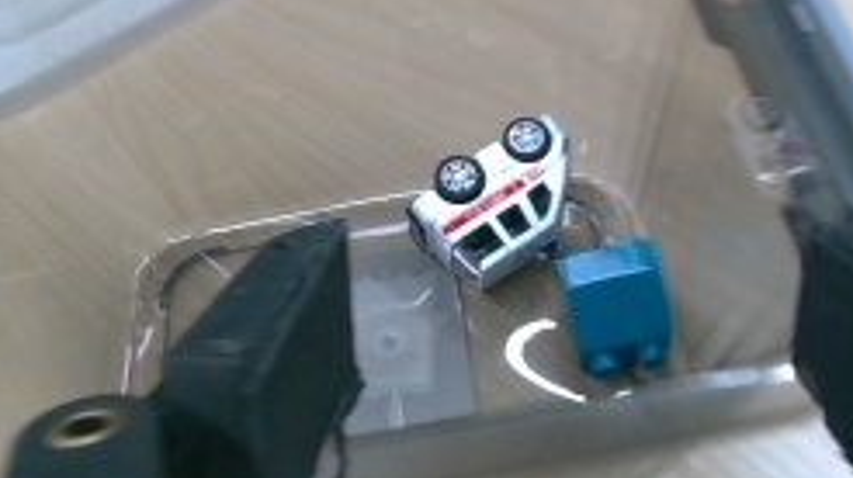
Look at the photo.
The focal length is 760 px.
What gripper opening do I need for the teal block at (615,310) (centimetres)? About 3.3 centimetres, judging by the image.
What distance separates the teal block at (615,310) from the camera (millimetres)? Looks like 246 millimetres.
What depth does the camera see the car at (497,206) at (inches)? I'd say 10.0 inches.
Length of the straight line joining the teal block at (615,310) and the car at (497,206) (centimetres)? My estimate is 5.2 centimetres.
